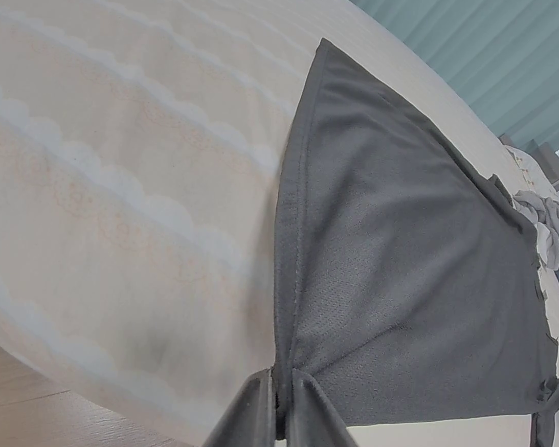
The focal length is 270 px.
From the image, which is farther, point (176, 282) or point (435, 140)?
point (435, 140)

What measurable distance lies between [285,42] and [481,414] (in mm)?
456

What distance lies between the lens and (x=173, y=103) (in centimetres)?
16.5

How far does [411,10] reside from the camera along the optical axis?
1124 millimetres

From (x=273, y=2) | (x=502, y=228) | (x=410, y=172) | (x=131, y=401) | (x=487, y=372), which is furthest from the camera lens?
(x=273, y=2)

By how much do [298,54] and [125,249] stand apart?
313 mm

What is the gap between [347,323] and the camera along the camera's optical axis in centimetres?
13.8

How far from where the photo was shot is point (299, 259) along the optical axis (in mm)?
142

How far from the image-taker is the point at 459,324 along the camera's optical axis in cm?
18.7

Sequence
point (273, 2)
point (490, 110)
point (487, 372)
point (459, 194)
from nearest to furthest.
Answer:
point (487, 372), point (459, 194), point (273, 2), point (490, 110)

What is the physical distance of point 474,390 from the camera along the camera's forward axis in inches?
6.43

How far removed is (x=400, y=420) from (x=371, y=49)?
2.189 feet

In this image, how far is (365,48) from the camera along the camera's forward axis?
508 millimetres

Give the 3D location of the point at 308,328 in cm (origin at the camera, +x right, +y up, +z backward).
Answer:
(1.5, -5.2, -12.7)

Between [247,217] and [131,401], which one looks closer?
[131,401]

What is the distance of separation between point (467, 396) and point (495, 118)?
6.323ft

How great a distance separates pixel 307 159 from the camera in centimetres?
18.9

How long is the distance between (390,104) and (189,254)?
33.5 cm

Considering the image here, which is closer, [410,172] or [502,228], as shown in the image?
[410,172]

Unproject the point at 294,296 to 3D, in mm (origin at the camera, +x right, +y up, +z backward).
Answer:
(8, -37, -130)

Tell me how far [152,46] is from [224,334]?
8.84 inches

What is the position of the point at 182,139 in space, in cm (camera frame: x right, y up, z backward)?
(-5.9, 5.1, -15.3)

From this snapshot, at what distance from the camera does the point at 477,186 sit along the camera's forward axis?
1.183ft
